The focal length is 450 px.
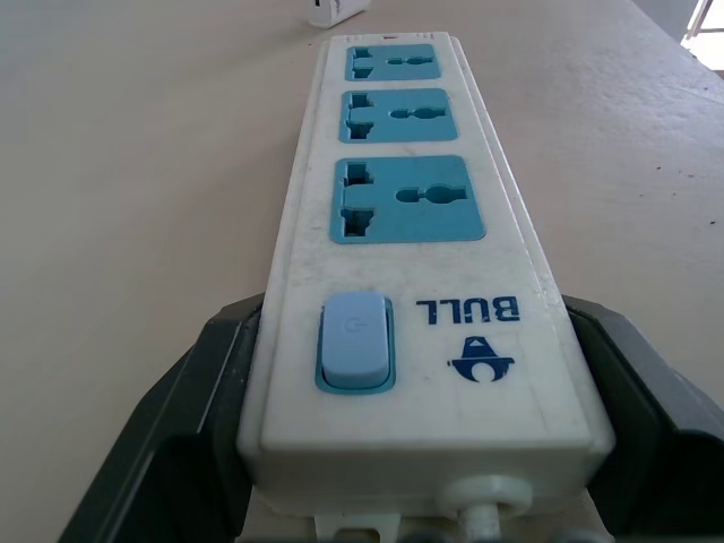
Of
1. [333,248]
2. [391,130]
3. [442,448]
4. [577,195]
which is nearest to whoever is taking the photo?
[442,448]

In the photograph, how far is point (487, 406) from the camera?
0.066 meters

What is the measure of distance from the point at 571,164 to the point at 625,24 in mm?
184

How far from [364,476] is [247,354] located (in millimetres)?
27

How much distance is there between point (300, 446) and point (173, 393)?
0.78 inches

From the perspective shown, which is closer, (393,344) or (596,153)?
(393,344)

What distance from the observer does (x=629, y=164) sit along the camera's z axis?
17.0 centimetres

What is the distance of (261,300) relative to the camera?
0.088 metres

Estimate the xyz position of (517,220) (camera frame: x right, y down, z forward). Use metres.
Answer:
(0.033, -0.011, 0.094)

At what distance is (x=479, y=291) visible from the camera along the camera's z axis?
80 mm

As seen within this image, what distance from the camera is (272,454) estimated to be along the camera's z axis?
64 millimetres

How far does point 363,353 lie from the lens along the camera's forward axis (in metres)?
0.070

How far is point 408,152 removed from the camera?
114mm

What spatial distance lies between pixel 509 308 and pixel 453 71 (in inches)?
4.00

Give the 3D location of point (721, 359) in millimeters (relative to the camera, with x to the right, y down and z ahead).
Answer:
(86, 21, 106)

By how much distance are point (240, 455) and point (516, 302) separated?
0.051 metres

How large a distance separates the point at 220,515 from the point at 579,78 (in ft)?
0.816

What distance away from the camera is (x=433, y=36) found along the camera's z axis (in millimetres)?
171

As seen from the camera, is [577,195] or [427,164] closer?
[427,164]

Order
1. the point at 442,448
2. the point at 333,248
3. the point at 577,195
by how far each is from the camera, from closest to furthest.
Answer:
the point at 442,448 → the point at 333,248 → the point at 577,195

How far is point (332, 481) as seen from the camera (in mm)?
70

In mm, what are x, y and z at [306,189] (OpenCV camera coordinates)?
(-13, -20, 105)

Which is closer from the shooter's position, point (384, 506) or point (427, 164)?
point (384, 506)
